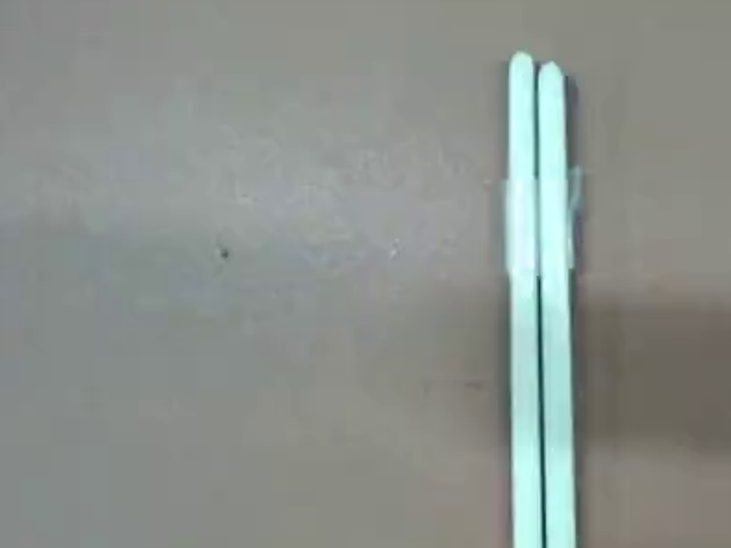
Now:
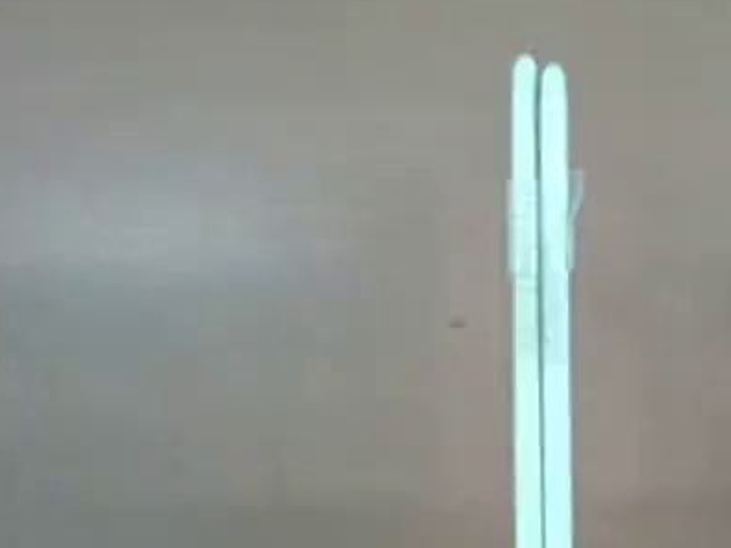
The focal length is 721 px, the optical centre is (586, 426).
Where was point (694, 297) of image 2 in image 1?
out of view
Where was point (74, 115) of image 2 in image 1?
out of view
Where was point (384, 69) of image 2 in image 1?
out of view
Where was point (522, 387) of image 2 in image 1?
moved
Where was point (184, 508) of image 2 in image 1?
out of view
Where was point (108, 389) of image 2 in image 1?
out of view
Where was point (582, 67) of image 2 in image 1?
out of view
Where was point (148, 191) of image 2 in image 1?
out of view
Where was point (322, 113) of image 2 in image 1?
out of view
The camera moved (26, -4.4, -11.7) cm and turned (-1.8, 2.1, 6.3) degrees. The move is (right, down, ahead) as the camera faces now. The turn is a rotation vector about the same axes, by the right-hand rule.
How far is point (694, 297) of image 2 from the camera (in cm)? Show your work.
Match in image 1: out of view, so can't triangulate
Depth ~ 25.8 cm
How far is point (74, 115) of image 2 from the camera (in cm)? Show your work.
Match in image 1: out of view, so can't triangulate
Depth ~ 23.9 cm
